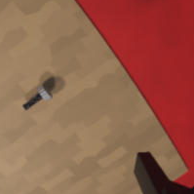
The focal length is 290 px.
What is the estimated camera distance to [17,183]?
10.86 inches

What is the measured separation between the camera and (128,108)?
26.4cm

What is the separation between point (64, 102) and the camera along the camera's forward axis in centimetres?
25.1

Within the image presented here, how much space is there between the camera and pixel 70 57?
0.236 metres
